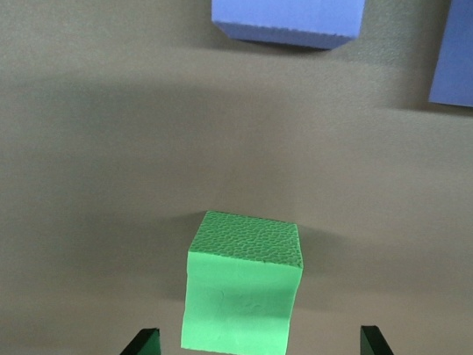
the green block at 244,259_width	2.2 inches
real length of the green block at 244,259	3.2 inches
